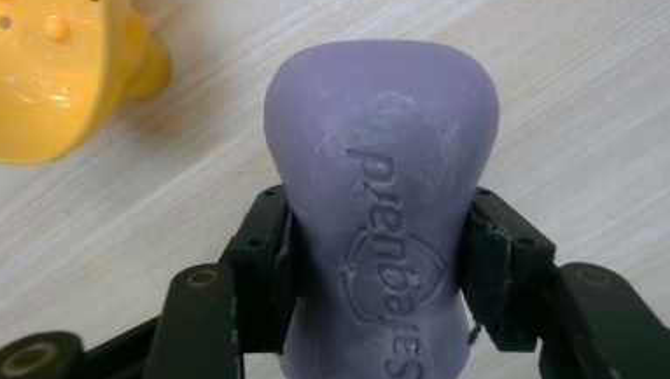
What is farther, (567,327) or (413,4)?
(413,4)

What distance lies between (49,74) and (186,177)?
0.057 m

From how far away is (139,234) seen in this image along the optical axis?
0.162 meters

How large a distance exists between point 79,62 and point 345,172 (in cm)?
11.4

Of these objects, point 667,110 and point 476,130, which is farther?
point 667,110

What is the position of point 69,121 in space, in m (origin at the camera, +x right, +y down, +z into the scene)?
(-0.085, -0.022, 0.122)

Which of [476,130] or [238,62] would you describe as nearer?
[476,130]

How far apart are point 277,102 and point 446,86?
33mm

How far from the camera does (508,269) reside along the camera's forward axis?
0.072 m

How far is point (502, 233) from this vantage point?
0.246 feet

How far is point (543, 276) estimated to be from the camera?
0.234ft

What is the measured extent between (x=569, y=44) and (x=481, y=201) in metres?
0.117

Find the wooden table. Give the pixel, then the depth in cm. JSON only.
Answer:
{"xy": [585, 107], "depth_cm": 16.4}

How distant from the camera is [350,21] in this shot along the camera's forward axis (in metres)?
0.155

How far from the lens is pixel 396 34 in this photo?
156 millimetres

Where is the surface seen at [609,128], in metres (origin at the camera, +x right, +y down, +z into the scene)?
(0.123, -0.027, 0.165)

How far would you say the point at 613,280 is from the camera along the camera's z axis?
0.216ft

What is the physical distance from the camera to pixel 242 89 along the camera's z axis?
6.16 inches
